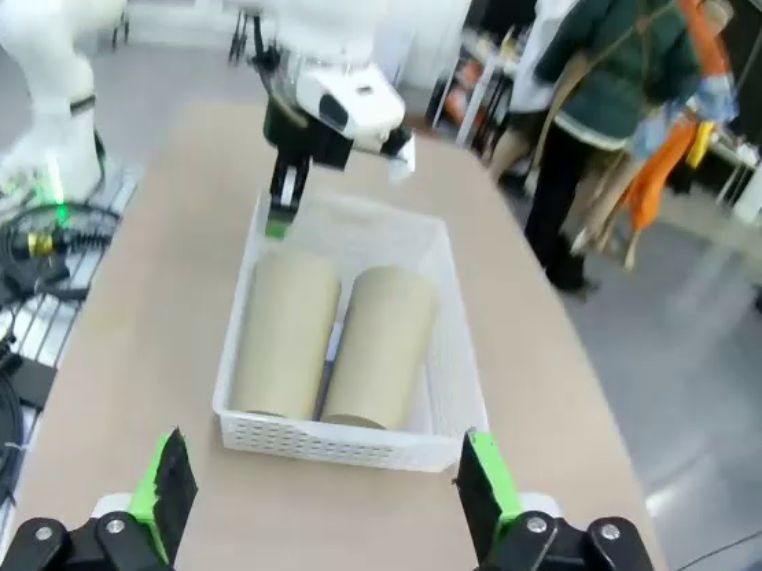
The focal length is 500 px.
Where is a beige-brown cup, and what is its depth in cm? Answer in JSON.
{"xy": [394, 302], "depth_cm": 42.0}
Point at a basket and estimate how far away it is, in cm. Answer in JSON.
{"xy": [364, 234], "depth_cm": 56.1}
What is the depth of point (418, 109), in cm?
343.8
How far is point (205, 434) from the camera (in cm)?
39.9
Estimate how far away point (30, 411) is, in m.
0.505
